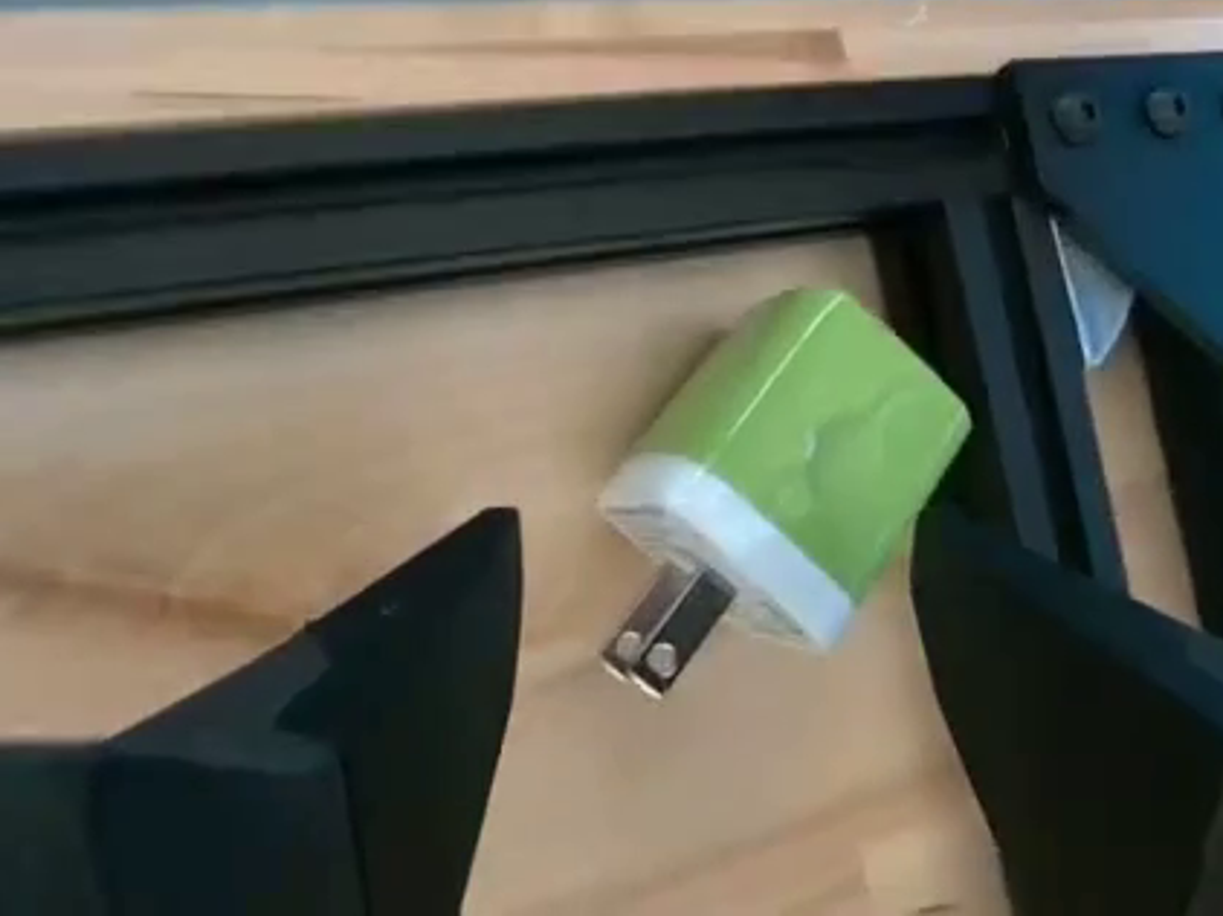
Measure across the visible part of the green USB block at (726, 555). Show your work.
Physical size ~ 5.9 cm
Opposite edges: (634, 682), (891, 332)
Size in the image = sqrt((891 - 634)**2 + (682 - 332)**2) = 434 px
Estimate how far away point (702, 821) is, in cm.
14.1
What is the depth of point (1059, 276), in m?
0.14
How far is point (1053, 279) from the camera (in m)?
0.14
